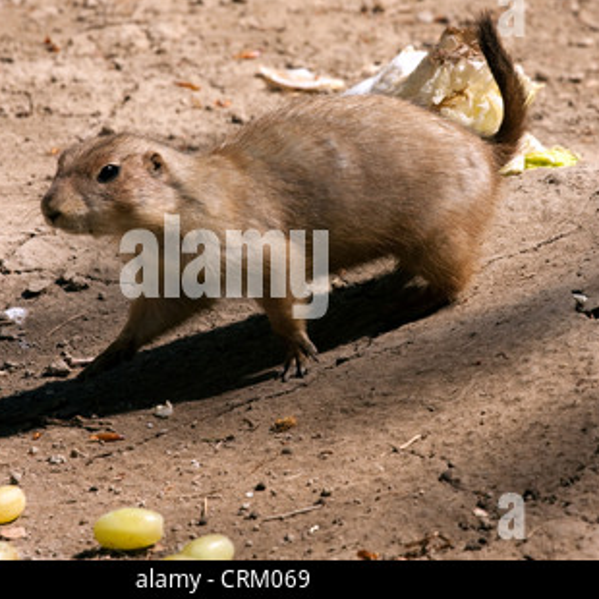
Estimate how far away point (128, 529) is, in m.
3.59
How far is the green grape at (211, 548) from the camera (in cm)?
343.0
